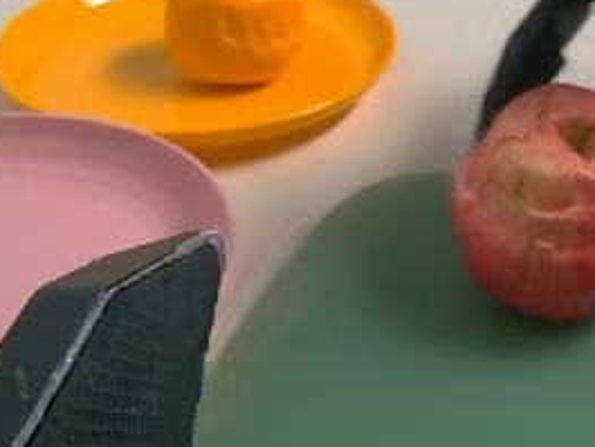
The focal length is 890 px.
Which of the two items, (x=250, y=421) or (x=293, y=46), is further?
(x=293, y=46)

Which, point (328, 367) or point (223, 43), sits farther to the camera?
point (223, 43)

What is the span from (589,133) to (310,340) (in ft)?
0.376

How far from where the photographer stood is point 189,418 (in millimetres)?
93

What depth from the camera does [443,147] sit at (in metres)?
0.400

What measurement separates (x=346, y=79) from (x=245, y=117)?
0.057m

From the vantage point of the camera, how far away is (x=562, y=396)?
0.271 metres

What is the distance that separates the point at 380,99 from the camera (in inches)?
17.25

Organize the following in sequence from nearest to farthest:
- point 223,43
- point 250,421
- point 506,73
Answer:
point 250,421, point 506,73, point 223,43

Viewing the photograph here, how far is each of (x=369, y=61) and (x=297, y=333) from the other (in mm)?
190

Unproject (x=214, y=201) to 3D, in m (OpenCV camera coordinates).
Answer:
(-0.029, -0.008, 0.332)

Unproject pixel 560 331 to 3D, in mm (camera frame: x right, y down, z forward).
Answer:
(89, 37, 293)

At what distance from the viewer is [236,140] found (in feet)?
1.267

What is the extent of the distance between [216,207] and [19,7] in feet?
0.895

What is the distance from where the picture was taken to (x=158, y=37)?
1.603ft

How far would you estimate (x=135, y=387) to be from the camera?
8.1 cm

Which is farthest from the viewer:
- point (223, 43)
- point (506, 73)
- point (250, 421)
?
point (223, 43)

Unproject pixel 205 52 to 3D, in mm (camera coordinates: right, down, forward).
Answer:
(-41, -79, 419)

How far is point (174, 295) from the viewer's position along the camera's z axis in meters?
0.090

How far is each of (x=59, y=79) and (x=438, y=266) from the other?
222 millimetres

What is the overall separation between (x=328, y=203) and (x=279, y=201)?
20 mm

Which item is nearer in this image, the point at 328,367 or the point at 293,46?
the point at 328,367

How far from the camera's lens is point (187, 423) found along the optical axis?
9.2cm
